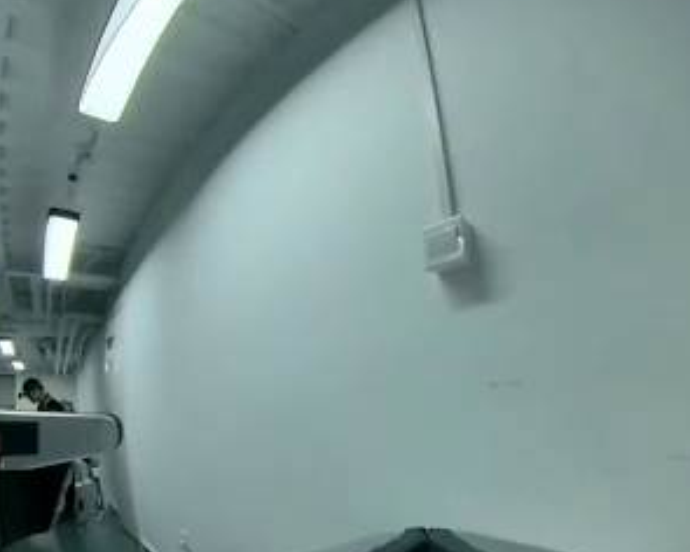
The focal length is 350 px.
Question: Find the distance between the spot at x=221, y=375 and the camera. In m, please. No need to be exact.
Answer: 1.4 metres

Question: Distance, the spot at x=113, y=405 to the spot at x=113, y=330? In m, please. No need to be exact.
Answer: 0.8 metres

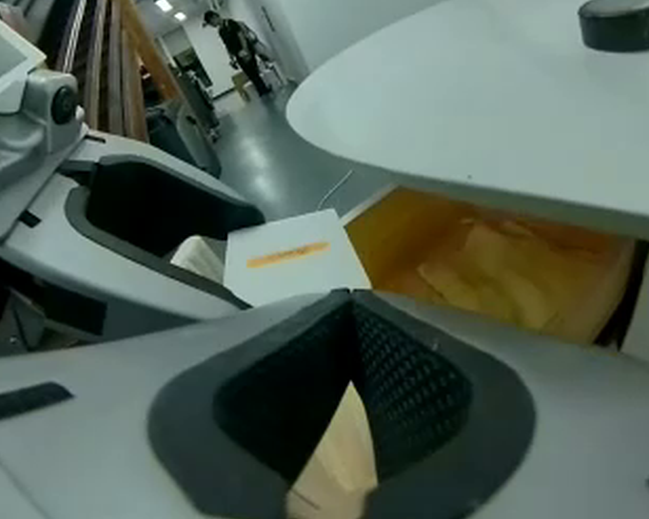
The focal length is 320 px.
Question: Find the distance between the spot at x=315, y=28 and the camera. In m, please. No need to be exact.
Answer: 1.9 metres

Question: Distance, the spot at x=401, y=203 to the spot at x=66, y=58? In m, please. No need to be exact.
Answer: 1.7 metres

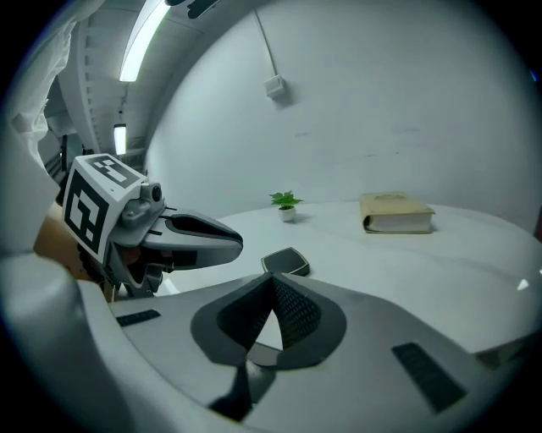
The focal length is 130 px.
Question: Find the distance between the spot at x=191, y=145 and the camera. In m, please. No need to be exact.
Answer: 1.0 metres

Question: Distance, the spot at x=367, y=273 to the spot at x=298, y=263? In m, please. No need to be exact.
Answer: 0.1 metres

